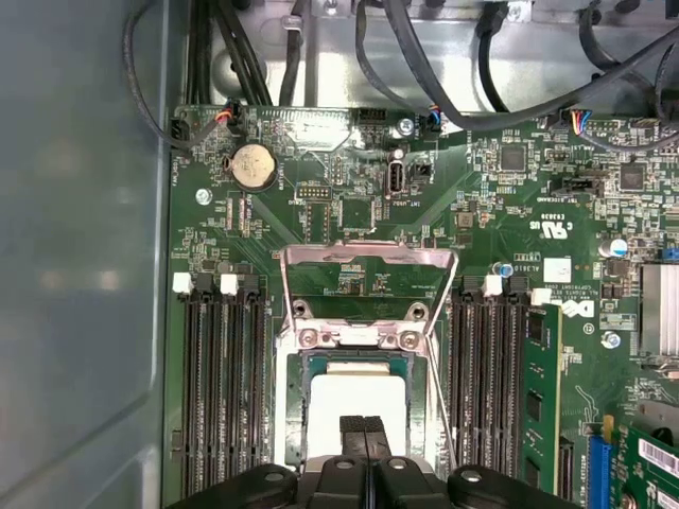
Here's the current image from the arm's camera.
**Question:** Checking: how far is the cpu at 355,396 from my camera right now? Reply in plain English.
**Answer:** 188 millimetres, roughly.

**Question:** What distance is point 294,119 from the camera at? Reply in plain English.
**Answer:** About 200 millimetres from the camera.

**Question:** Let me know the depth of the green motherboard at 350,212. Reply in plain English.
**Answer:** 199 millimetres or so.

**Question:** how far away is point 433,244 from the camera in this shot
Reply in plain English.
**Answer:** Roughly 200 millimetres.

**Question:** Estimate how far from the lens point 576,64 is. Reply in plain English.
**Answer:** Somewhere near 214 millimetres.

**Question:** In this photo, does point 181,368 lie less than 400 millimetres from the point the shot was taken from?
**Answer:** yes

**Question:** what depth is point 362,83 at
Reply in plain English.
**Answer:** Maybe 214 millimetres.

